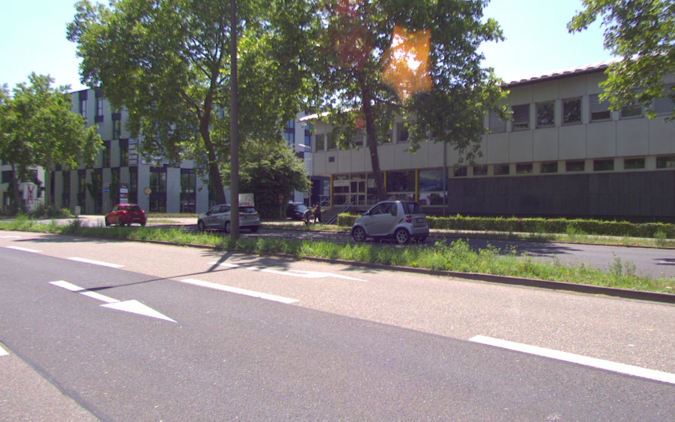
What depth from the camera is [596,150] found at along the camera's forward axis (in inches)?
975

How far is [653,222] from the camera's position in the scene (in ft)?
76.8

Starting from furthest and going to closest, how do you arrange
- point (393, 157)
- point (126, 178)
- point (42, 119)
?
point (126, 178)
point (42, 119)
point (393, 157)

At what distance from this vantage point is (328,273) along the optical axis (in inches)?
396

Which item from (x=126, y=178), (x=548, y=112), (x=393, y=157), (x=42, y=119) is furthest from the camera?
(x=126, y=178)

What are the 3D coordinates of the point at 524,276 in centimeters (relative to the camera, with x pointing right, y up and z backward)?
(339, -116, -842)

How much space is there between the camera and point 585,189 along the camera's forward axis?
25679 millimetres

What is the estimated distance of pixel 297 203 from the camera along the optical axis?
258 ft

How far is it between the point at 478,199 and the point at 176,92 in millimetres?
19379

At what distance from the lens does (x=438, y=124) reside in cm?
1950

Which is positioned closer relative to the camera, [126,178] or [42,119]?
[42,119]

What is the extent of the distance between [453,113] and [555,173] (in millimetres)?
13498

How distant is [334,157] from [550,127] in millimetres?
17900

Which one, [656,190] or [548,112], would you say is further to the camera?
[548,112]

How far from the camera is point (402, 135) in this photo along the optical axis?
36.5 metres

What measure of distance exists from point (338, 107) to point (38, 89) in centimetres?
4201

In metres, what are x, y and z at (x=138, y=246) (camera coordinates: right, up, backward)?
(-7.11, -1.24, -17.44)

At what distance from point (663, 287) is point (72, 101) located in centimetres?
6934

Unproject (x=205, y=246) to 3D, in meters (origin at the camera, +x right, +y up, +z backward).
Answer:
(-4.32, -1.12, -15.84)

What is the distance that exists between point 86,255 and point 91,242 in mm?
6169

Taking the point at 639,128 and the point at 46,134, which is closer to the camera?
the point at 639,128

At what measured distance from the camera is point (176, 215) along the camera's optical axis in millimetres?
57885

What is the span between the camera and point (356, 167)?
37.4 meters
